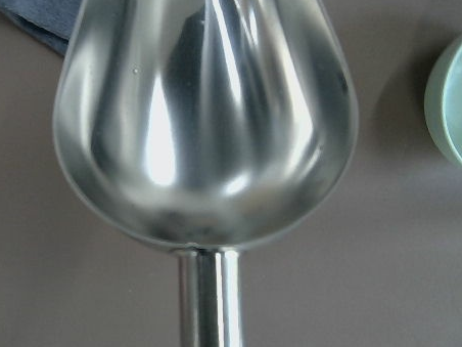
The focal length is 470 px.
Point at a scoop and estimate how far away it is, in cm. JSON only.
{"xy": [205, 115], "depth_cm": 14.2}
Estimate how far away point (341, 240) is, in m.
0.395
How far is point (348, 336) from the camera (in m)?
0.408
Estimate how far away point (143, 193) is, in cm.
14.1
